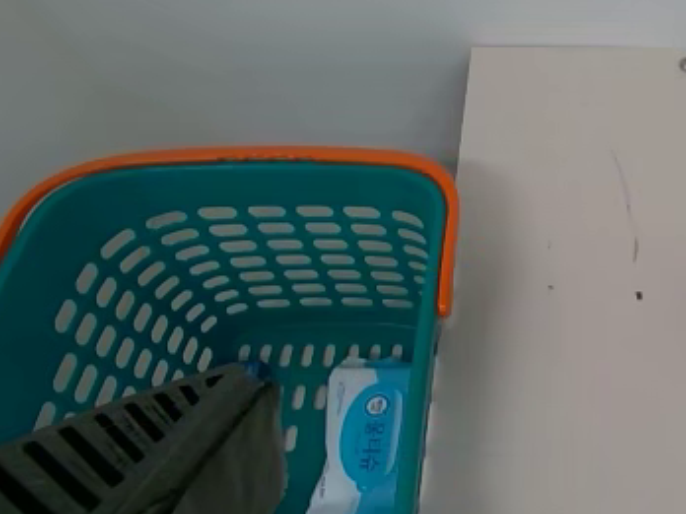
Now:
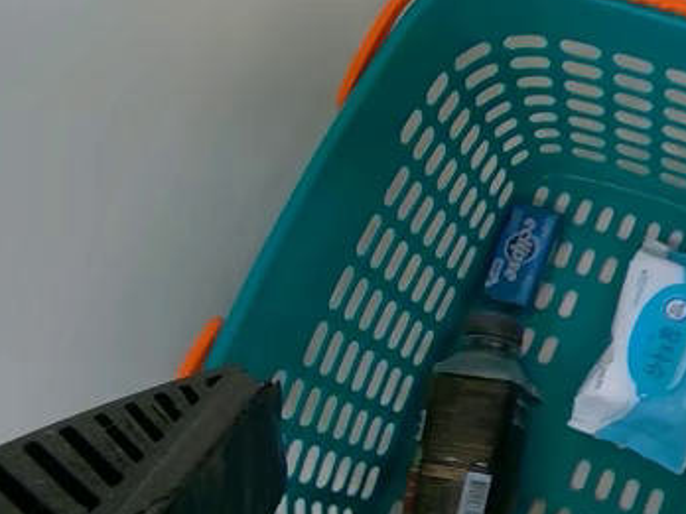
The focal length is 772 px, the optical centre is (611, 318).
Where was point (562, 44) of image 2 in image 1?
[200, 212]
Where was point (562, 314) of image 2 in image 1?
[288, 449]
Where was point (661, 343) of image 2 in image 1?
[369, 438]
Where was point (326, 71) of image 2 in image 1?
out of view
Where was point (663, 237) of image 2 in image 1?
[363, 353]
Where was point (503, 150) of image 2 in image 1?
[187, 321]
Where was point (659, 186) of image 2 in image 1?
[346, 311]
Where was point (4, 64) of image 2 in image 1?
out of view
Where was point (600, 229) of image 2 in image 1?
[305, 364]
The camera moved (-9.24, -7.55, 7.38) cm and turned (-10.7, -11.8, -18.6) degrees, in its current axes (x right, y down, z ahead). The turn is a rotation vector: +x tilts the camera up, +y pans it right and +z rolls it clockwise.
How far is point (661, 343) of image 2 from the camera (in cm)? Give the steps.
In image 1: (369, 438)
Lens distortion: small
Without the rotation = (369, 438) rotated by (10.7, 11.8, 18.6) degrees = (532, 238)
Parallax in x = 532 - 661 = -129 px
Pixels from centre = 532 - 611 = -79 px
Depth = (focal length * move right - pixels from centre * move ahead) / parallax = (772 * (-9.24) - (-79) * 7.38) / (-129) = (-7133.28 - (-583.02)) / (-129) = -6550.26 / (-129) = 50.8 cm
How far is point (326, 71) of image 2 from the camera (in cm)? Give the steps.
In image 1: out of view, so can't triangulate
Depth by eye ≈ 57.5 cm
